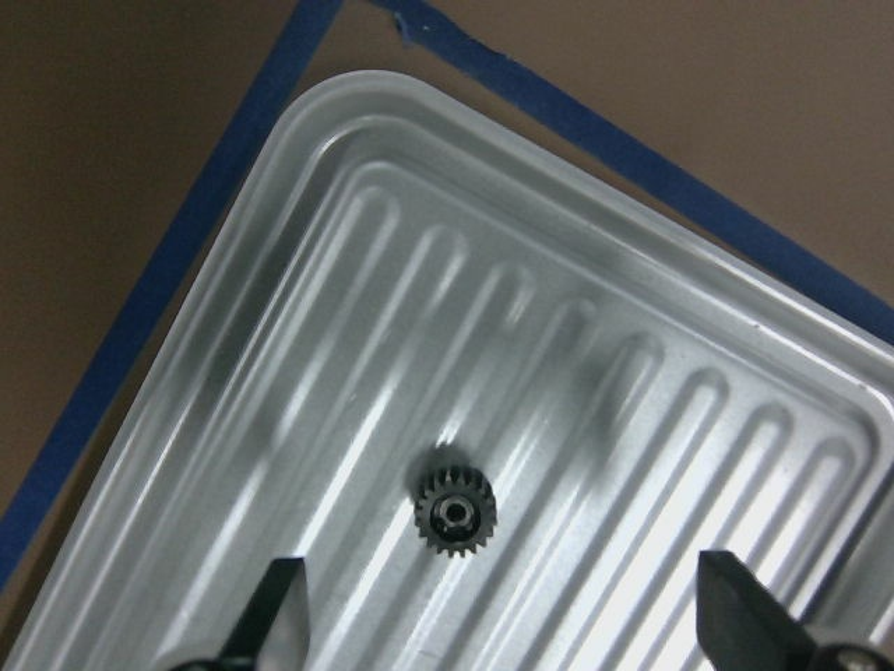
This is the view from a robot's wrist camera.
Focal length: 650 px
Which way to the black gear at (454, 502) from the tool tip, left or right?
Left

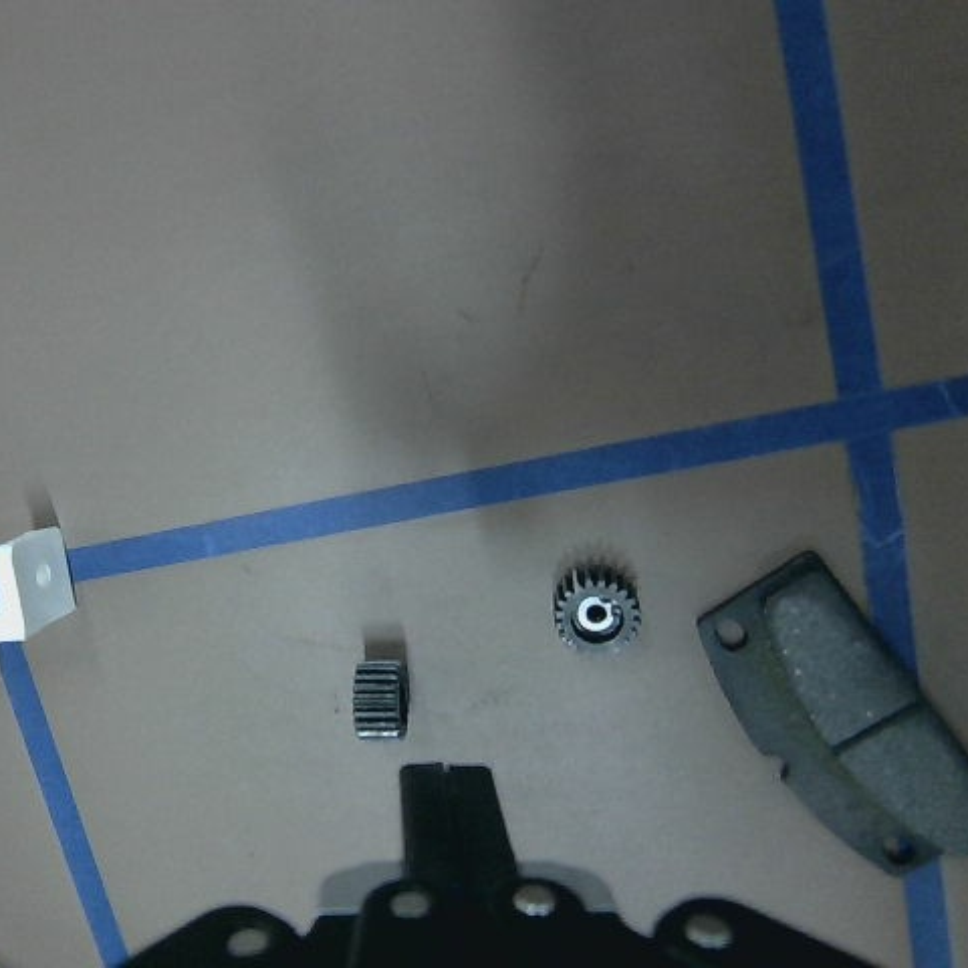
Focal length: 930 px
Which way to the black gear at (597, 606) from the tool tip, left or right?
Right

